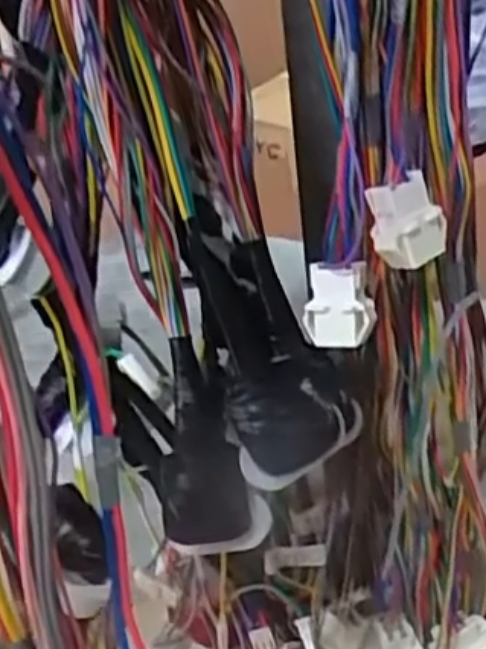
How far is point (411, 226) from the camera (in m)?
0.32
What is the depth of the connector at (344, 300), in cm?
33.2
